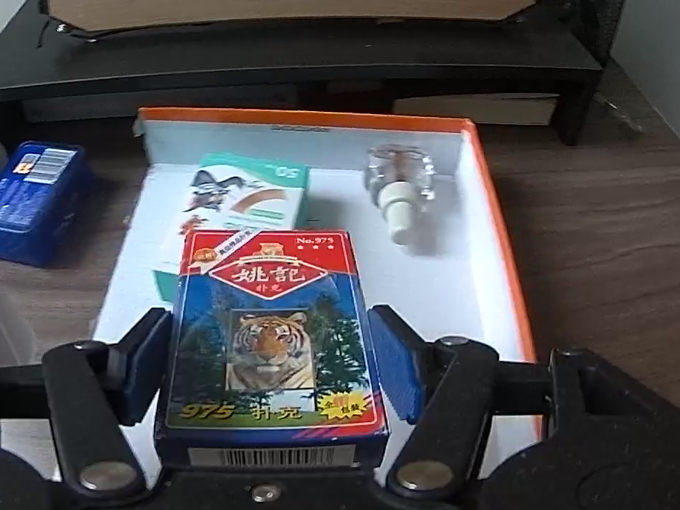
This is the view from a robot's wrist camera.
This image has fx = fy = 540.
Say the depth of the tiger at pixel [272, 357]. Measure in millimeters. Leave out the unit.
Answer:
129
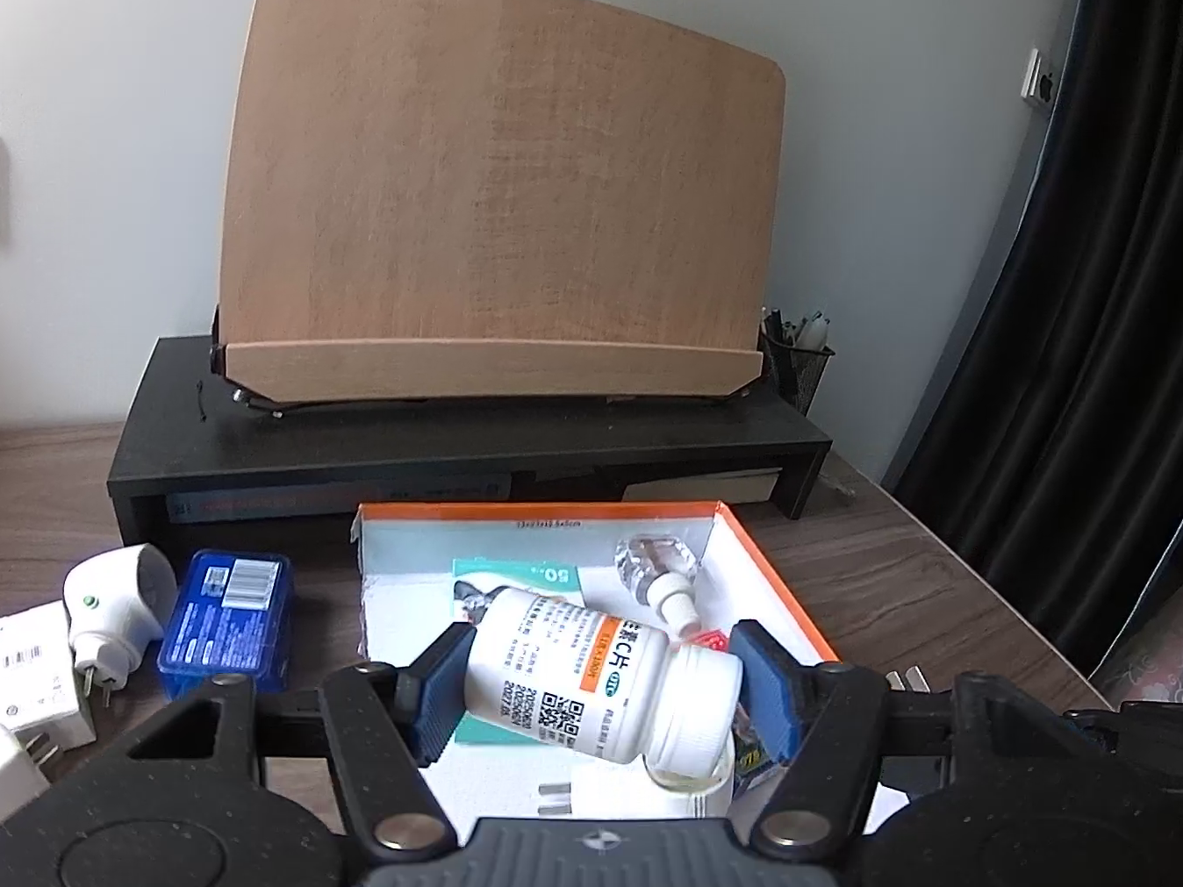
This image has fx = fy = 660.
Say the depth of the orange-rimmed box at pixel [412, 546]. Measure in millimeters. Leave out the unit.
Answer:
366
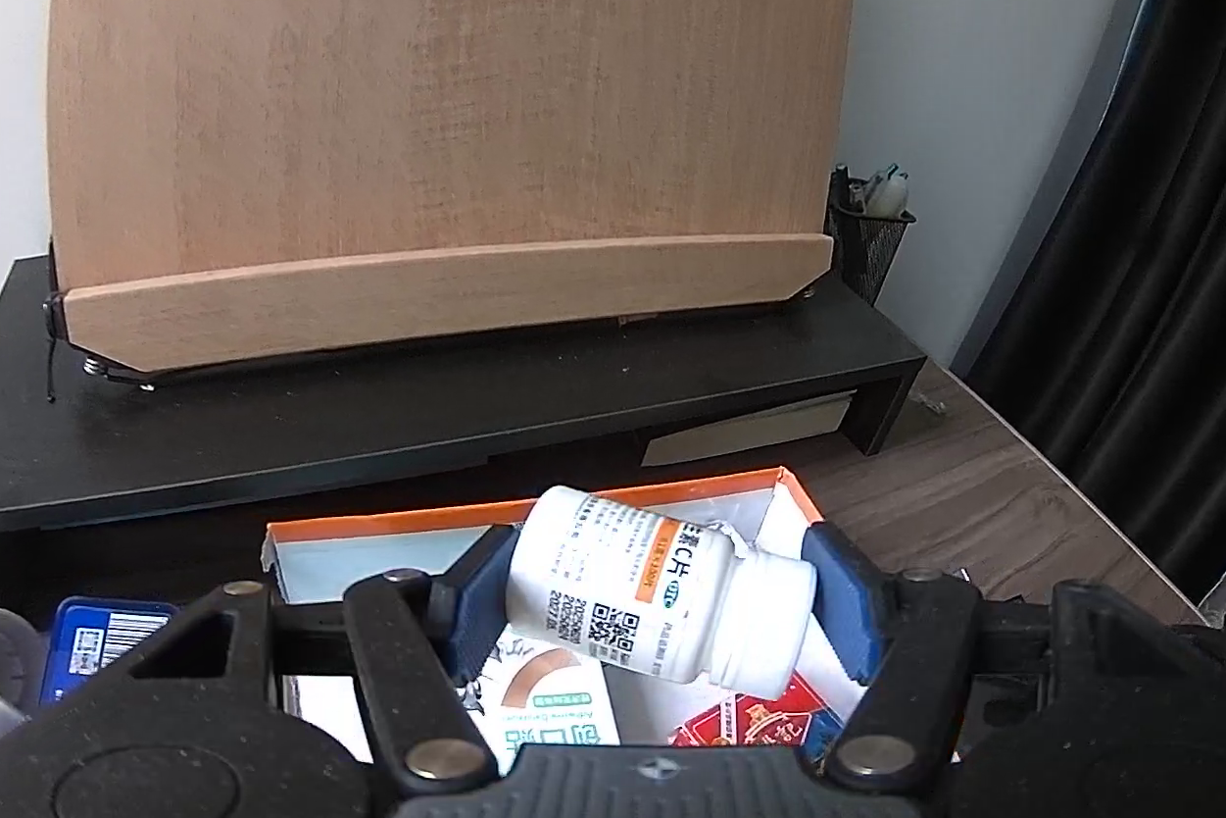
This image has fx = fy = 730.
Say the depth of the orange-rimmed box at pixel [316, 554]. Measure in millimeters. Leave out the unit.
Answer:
257
